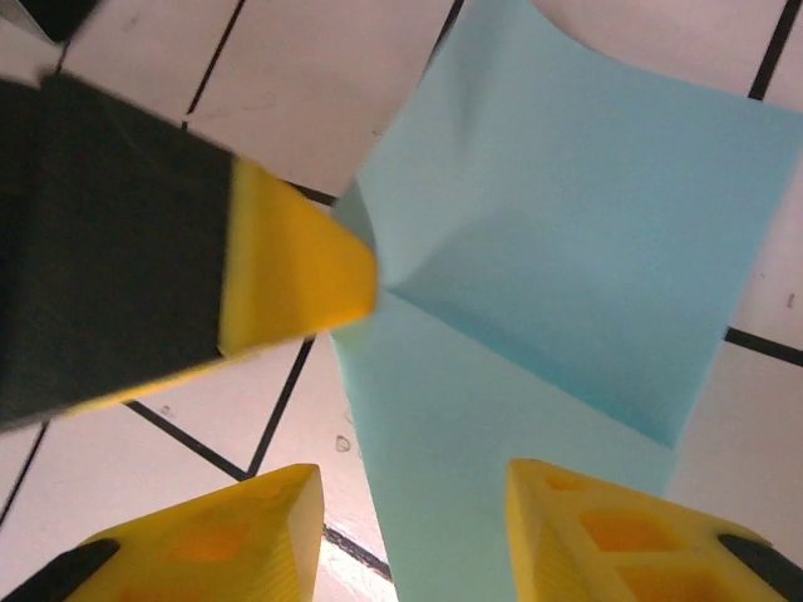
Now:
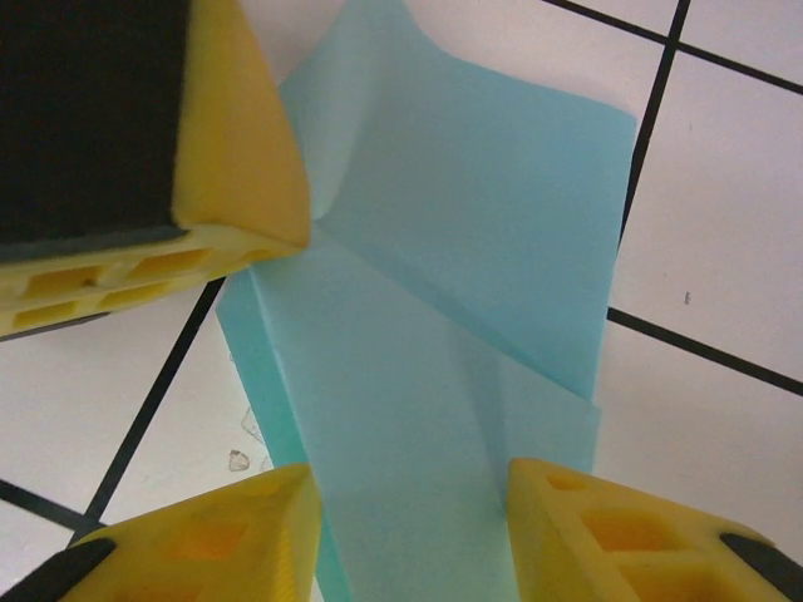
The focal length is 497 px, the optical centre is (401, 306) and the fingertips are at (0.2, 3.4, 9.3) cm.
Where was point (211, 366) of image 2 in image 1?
[323, 370]
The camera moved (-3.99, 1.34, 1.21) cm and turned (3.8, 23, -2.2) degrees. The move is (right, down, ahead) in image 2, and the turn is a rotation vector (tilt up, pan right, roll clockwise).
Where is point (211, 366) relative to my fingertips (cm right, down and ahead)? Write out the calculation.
In image 1: (323, 370)
Lens distortion: small
Without the rotation = (323, 370) rotated by (-3.8, -23, 2.2) degrees = (85, 410)
Disparity in x = 85 - 211 = -126 px
Pixels from centre = 85 - 401 = -316 px
Depth = (focal length × move right - pixels from centre × move ahead) / disparity = (497 × (-3.99) - (-316) × 1.21) / (-126) = (-1983.03 - (-382.36)) / (-126) = -1600.67 / (-126) = 12.7 cm
Right of the camera = (x - centre x) × depth / focal length = (211 - 401) × 12.7 / 497 = -4.9 cm
Down from the camera = (y - centre y) × depth / focal length = (366 - 306) × 12.7 / 497 = 1.5 cm
Offset = (right, down, depth) - fingertips = (-4.9, 1.5, 12.7) - (0.2, 3.4, 9.3) = (-5.1, -1.9, 3.4) cm
Would the fingertips close on that exact spot? no
